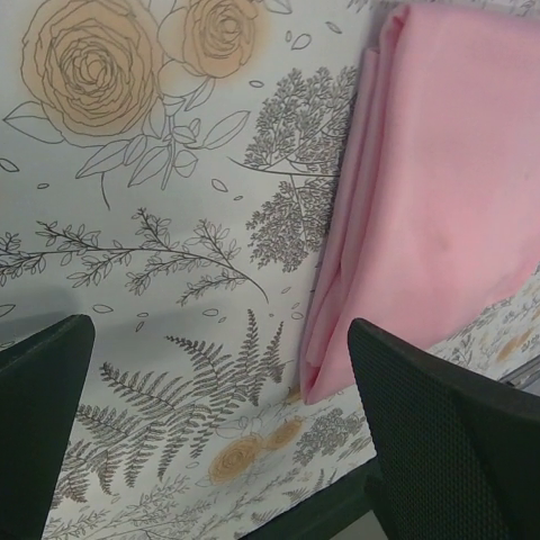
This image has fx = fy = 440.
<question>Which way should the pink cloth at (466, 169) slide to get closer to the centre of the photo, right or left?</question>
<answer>Left.</answer>
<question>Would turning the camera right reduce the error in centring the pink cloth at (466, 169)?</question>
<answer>Yes.</answer>
